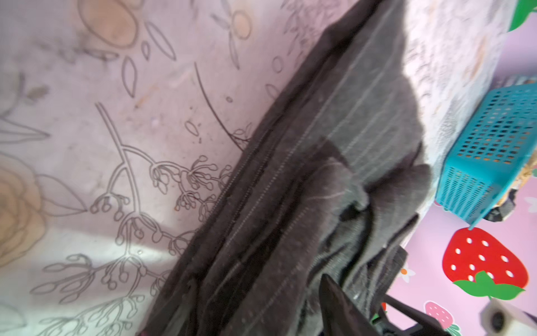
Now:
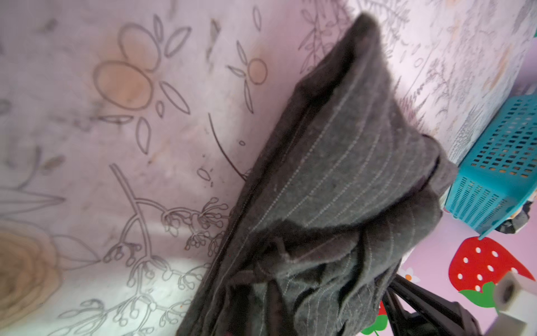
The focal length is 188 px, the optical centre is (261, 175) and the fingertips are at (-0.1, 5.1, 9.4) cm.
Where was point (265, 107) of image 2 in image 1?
[251, 64]
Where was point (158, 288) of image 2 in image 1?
[148, 251]
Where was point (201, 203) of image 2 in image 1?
[190, 159]
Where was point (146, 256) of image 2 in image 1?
[135, 212]
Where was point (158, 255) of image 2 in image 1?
[147, 213]
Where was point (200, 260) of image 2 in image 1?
[190, 224]
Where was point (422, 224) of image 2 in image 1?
[420, 189]
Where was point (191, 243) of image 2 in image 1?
[181, 203]
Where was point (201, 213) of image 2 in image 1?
[190, 171]
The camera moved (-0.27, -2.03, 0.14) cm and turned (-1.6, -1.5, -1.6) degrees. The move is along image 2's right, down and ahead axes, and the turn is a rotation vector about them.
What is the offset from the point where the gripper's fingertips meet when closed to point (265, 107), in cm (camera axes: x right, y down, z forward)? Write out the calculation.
In image 1: (251, 64)
Lens distortion: small
With the camera's turn undone = (251, 64) rotated by (1.6, 1.5, 1.6) degrees = (259, 57)
Parallax in y = 57 − 107 = -50 px
Pixels from centre = 57 − 175 = -118 px
Depth = (focal length × move down − pixels from centre × move ahead) / parallax = (188 × (-2.03) − (-118) × 0.14) / (-50) = (-381.64 − (-16.52)) / (-50) = -365.12 / (-50) = 7.3 cm
Right of the camera ≈ 0.2 cm
Down from the camera ≈ -2.5 cm
Offset = (right, down, depth) − fingertips = (0.2, -2.5, 7.3) − (-0.1, 5.1, 9.4) = (0.3, -7.6, -2.1) cm
Between the fingers? no
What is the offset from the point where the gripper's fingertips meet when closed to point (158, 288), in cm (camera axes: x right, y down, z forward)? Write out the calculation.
In image 1: (148, 251)
Lens distortion: small
With the camera's turn undone = (148, 251) rotated by (1.6, 1.5, 1.6) degrees = (154, 241)
Parallax in y = 241 − 288 = -47 px
Pixels from centre = 241 − 175 = 66 px
Depth = (focal length × move down − pixels from centre × move ahead) / parallax = (188 × (-2.03) − 66 × 0.14) / (-47) = (-381.64 − 9.24) / (-47) = -390.88 / (-47) = 8.3 cm
Right of the camera ≈ -4.6 cm
Down from the camera ≈ 4.7 cm
Offset = (right, down, depth) − fingertips = (-4.6, 4.7, 8.3) − (-0.1, 5.1, 9.4) = (-4.5, -0.4, -1.1) cm
Between the fingers? maybe
